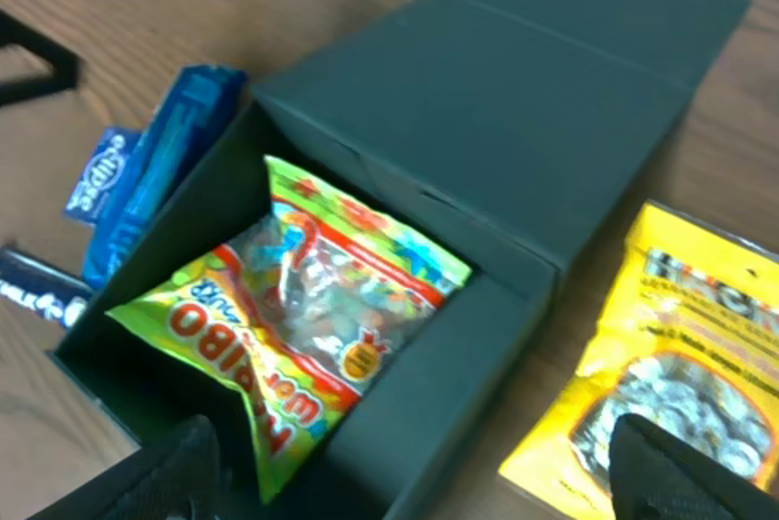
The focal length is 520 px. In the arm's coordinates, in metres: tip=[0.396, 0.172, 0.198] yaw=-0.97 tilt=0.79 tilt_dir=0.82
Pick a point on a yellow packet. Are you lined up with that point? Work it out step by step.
Yellow packet: pixel (725, 324)
Spot straight below the gripper: (487, 453)
Error right in the image ≈ 0.121 m
Error up in the image ≈ 0.060 m
Image right, in the arm's axes = (cos(yaw), sin(yaw)) = (cos(-0.97), sin(-0.97)) = (0.565, -0.825)
Image up, in the arm's axes = (-sin(yaw), cos(yaw)) = (0.825, 0.565)
Move = error right × image right + error up × image up = 0.121 × (0.565, -0.825) + 0.060 × (0.825, 0.565) = (0.118, -0.066) m
Goal = tip + move = (0.396, 0.172) + (0.118, -0.066) = (0.514, 0.106) m
Length of the move = √(0.118² + (-0.066)²) = 0.135 m
Lined up (within 0.02 m)? 0.135 ≥ 0.02, so no
